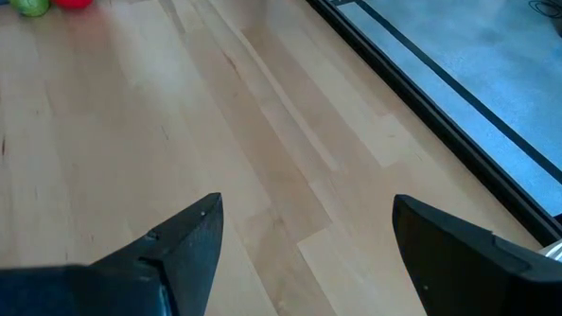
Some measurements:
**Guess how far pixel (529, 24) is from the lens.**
86.5 in

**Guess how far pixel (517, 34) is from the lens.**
82.9 in

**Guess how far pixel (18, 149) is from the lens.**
13.6 in

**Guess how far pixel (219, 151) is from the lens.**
14.3 in

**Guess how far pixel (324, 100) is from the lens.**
16.7 in

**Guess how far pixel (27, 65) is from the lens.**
16.3 in

